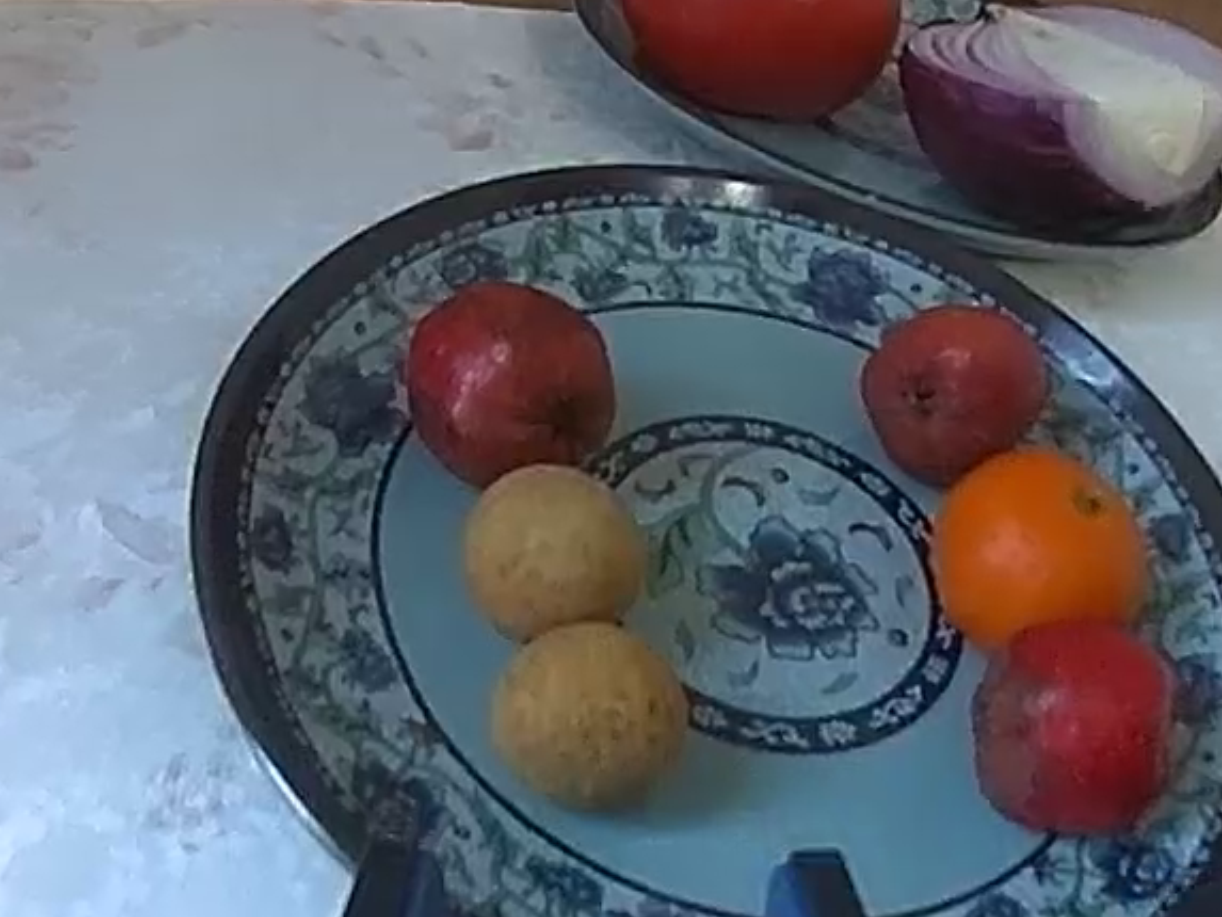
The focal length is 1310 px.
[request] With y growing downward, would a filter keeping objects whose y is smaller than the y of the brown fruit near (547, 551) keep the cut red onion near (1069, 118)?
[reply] yes
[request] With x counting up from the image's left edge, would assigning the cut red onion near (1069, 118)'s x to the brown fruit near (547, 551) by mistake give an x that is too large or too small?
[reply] too large
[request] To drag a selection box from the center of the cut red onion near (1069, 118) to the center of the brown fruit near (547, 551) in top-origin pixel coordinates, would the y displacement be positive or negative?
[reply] positive
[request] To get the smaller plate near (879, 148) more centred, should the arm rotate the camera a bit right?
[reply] yes
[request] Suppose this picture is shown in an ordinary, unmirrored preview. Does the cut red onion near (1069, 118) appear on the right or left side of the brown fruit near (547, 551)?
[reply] right
